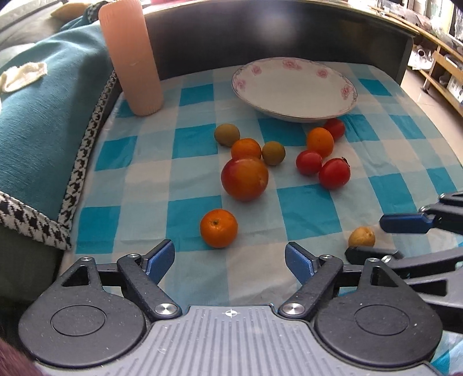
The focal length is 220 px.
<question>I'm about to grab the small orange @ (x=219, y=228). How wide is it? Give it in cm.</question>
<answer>That'd be about 3.2 centimeters.</answer>
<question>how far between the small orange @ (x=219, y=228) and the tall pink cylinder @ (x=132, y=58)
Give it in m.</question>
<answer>approx 0.244 meters</answer>
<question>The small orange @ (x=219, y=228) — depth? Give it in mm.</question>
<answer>About 175 millimeters from the camera.</answer>
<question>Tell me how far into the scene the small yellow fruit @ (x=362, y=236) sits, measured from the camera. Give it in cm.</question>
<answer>Looks like 16.2 centimeters.</answer>
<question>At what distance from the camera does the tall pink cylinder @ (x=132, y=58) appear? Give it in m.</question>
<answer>The depth is 0.220 meters.</answer>
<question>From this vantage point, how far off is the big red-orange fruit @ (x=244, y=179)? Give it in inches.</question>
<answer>Roughly 7.4 inches.</answer>
